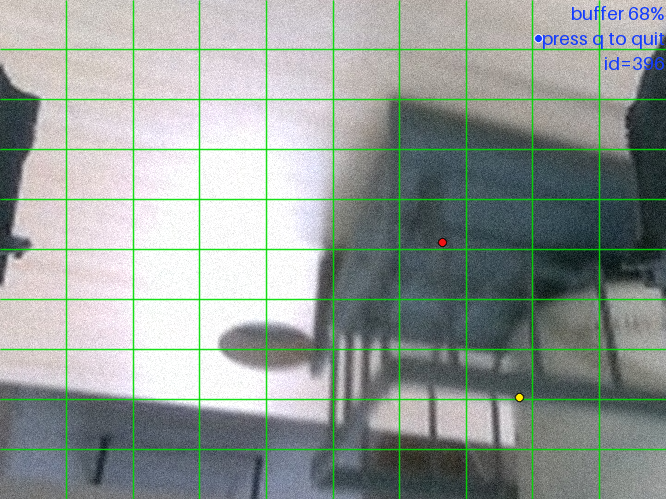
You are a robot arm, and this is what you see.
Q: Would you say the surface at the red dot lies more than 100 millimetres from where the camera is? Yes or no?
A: Yes.
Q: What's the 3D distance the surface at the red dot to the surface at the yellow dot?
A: Approx. 75 millimetres.
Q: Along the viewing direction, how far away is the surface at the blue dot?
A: Approx. 251 millimetres.
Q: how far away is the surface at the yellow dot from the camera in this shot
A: Approx. 222 millimetres.
